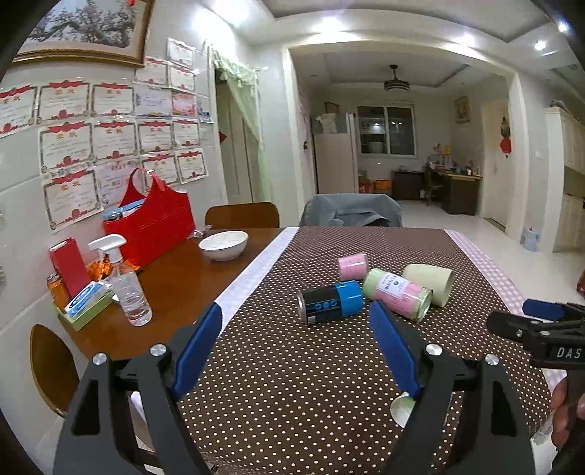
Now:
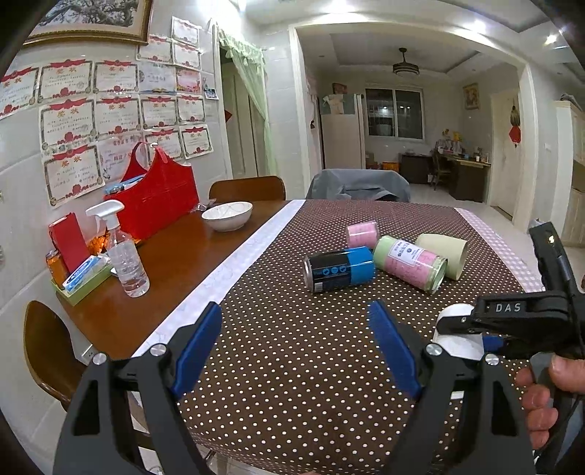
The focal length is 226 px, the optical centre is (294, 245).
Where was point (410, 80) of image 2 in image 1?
[401, 96]
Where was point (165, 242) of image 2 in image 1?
[164, 270]
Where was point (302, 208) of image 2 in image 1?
[296, 236]
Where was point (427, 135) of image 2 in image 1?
[419, 150]
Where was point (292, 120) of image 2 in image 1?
[285, 141]
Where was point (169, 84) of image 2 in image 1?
[165, 108]
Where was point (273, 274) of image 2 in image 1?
[269, 306]
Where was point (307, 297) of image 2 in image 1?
[301, 328]
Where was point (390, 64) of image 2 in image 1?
[381, 81]
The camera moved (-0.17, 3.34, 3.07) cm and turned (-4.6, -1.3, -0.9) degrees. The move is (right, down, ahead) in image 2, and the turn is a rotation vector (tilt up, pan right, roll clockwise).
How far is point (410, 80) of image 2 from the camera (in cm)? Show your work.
In image 1: (401, 96)
Lens distortion: too large to triangulate
Depth ~ 343.7 cm
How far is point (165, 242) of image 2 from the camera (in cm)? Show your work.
In image 1: (164, 270)
Lens distortion: too large to triangulate
Depth ~ 65.9 cm
